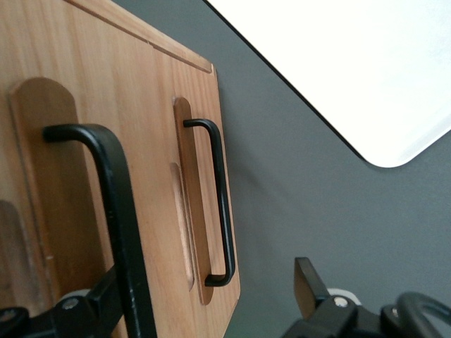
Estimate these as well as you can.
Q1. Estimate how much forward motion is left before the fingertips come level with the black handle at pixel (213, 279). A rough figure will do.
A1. 4 inches.

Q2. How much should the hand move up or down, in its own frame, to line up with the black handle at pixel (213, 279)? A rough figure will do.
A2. 3 inches down.

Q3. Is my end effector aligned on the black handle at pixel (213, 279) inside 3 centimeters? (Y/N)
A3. N.

